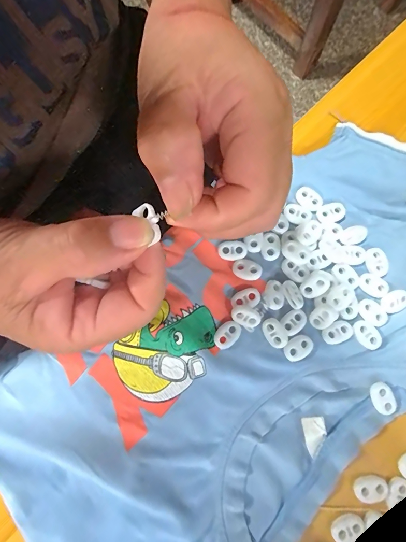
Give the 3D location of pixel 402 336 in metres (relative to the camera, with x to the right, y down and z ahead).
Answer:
(0.147, 0.048, 0.223)

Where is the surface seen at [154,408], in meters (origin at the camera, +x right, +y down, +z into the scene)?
(-0.035, 0.099, 0.217)

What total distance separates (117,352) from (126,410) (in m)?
0.041

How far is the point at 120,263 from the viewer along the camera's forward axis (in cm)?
12.2

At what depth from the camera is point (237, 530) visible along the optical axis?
0.653 ft

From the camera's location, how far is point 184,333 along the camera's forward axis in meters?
0.218

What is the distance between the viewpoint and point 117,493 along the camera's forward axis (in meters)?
0.201

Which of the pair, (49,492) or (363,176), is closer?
(49,492)

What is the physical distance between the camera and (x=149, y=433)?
21.3 cm

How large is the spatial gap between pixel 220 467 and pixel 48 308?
163mm

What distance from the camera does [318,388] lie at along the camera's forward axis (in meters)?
0.216

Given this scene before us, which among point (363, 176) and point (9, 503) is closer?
point (9, 503)

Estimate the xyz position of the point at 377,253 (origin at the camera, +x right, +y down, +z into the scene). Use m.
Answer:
(0.134, -0.013, 0.232)

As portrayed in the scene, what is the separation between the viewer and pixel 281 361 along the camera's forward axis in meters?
0.221

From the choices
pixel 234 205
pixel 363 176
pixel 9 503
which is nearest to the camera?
pixel 234 205

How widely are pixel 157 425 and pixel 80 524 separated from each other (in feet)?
0.258

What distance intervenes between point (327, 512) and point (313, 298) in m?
0.143

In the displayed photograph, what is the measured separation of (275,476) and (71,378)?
0.159 m

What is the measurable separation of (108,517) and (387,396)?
208 mm

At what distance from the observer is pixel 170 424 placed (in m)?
0.215

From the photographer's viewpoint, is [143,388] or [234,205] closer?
[234,205]

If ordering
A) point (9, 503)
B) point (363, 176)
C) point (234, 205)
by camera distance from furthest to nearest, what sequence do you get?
point (363, 176), point (9, 503), point (234, 205)

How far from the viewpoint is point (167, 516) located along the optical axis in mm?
199
